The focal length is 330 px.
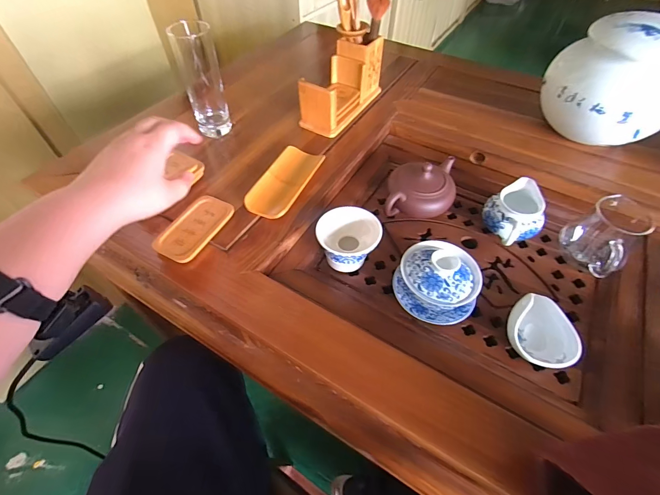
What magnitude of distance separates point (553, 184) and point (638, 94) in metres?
0.152

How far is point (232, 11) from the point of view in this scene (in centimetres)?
124.8

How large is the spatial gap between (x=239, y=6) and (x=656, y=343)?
149.7 centimetres

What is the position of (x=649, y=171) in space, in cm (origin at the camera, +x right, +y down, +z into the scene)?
(56.4, -13.4, 58.5)

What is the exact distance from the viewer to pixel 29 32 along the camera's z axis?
0.753m

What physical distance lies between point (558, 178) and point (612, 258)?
19.4 centimetres

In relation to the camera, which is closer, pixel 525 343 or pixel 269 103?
pixel 525 343

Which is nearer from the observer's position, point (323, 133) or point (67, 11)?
point (323, 133)

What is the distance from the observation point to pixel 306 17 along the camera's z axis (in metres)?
1.187

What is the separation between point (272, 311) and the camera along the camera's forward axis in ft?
1.242

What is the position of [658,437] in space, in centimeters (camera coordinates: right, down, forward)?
(23.1, 13.4, 23.3)

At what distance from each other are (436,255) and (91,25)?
3.331 feet

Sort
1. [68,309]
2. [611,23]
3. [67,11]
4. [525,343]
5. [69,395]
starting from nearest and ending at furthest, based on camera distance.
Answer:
1. [68,309]
2. [525,343]
3. [611,23]
4. [67,11]
5. [69,395]

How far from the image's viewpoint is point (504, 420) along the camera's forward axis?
29.2 cm

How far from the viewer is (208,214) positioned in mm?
459

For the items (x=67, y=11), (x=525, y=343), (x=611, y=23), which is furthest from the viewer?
(x=67, y=11)

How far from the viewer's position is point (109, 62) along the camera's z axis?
892mm

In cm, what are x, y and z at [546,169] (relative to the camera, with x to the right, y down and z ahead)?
(37.0, -13.3, 56.6)

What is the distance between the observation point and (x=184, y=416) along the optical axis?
0.475 m

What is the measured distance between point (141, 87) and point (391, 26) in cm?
140.5

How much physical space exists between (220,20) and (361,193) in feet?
3.925

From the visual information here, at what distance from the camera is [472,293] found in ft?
1.269

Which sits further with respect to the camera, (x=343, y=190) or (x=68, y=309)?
(x=343, y=190)
